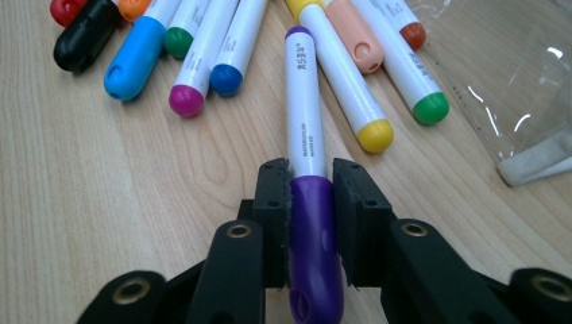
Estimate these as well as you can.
depth of the black-capped marker located at (84, 37)
(in mm) Digits only. 148
what depth is the purple marker located at (305, 135) at
(in mm) Digits only. 99
What's the distance from my viewpoint to the pouch located at (533, 162) in mm? Digits only. 118
